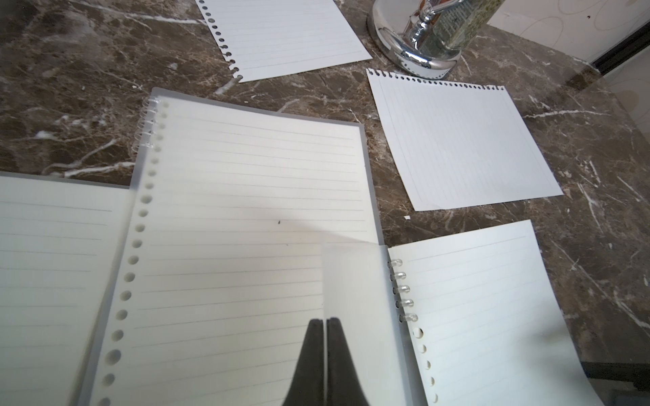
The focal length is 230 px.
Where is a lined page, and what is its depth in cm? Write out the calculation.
Location: (276, 37)
Edge pixels: (215, 41), (359, 41)
Size in the image = 359 − 215 = 144 px
True size ≈ 17.6 cm
Distance from the camera = focal length × true size ÷ size in the image = 230 × 17.6 ÷ 144 = 28.1 cm
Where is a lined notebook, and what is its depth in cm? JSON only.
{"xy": [254, 188], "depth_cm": 18.1}
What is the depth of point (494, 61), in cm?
39.0
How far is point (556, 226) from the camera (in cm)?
27.5
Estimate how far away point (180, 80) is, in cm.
20.5
